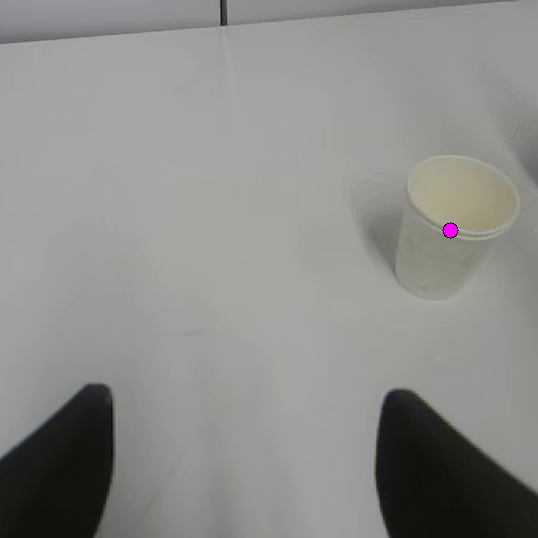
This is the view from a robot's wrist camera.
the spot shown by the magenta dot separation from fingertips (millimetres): 269
